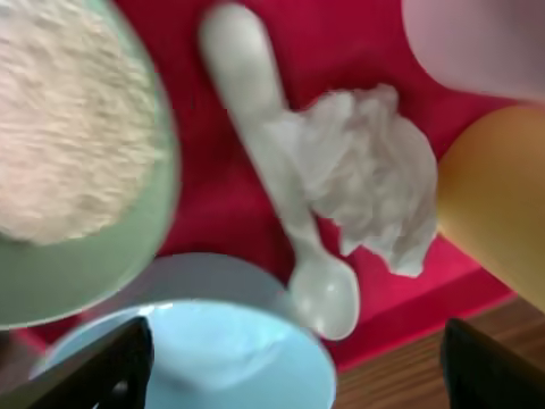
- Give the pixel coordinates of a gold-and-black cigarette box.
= no gold-and-black cigarette box in this image
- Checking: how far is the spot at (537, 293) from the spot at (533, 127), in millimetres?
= 64
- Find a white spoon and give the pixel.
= (278, 193)
